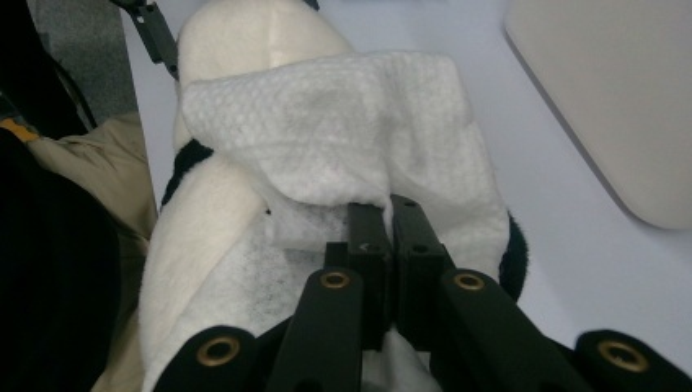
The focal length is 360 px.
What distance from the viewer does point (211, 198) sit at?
0.121 metres

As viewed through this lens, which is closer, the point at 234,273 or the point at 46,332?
the point at 234,273

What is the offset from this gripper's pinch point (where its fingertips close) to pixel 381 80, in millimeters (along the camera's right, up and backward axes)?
(3, 45, -6)

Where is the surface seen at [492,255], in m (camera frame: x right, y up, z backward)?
(0.048, -0.020, -0.117)

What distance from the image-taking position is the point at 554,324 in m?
0.231

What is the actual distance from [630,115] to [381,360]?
10.16 inches

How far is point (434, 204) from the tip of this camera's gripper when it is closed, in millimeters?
23

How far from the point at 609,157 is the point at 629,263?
0.078 meters

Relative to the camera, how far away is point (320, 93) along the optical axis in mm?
114

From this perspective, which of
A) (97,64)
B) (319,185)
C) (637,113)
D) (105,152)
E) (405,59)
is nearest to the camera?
(319,185)

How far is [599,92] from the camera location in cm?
25.3

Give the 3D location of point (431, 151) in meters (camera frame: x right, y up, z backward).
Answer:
(0.031, 0.016, -0.128)

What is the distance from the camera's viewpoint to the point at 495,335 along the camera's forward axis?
0.055 metres

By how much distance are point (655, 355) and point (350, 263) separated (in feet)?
0.173

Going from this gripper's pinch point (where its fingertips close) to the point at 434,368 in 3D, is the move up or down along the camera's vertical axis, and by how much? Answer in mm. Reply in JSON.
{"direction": "down", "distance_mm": 30}

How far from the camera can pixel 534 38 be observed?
30.0cm

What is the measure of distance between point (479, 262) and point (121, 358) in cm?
34.0

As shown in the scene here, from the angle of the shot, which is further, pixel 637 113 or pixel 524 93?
pixel 524 93

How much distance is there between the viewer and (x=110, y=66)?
1171 mm

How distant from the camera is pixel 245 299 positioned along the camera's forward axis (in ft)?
0.301

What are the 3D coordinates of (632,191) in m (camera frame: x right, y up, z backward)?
(0.206, 0.003, -0.253)

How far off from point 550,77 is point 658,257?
15.8 centimetres

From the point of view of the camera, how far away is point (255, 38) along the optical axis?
15.3 centimetres

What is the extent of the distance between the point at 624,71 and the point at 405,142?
0.205m

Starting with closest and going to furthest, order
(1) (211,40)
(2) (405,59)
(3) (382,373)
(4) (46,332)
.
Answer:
1. (3) (382,373)
2. (2) (405,59)
3. (1) (211,40)
4. (4) (46,332)

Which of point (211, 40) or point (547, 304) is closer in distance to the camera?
point (211, 40)

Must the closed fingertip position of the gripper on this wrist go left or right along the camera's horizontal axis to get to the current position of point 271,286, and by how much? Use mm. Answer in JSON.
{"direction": "left", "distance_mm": 29}
